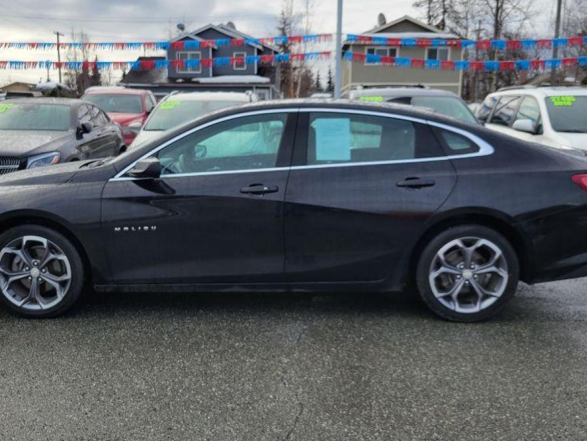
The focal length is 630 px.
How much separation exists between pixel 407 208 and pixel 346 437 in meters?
1.92

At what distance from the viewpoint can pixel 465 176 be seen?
4.52 meters

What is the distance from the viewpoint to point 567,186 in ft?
15.0

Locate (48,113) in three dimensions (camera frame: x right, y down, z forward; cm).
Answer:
(-381, -167, 975)

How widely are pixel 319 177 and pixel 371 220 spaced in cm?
48

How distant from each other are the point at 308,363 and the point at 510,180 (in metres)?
1.96

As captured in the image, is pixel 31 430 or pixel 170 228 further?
pixel 170 228

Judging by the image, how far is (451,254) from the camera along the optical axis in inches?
180

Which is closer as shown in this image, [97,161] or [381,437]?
[381,437]

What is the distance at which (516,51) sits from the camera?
138ft

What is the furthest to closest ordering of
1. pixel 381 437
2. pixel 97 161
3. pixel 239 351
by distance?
pixel 97 161
pixel 239 351
pixel 381 437

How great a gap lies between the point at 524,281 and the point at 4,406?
3.57m

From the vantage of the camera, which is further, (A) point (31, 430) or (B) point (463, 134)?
(B) point (463, 134)

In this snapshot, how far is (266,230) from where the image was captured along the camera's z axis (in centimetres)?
446

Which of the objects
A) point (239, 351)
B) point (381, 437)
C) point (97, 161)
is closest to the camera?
point (381, 437)

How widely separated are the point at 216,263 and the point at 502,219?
2.05 metres

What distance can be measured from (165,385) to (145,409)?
30 centimetres

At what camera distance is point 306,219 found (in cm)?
447

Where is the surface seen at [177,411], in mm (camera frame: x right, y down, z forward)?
(-605, 993, 3248)

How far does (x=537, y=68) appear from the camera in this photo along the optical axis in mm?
23178

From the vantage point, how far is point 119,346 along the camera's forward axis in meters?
4.11

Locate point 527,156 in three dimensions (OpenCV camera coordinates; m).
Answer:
(1.68, -0.45, 4.61)

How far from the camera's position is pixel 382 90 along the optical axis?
11688 millimetres
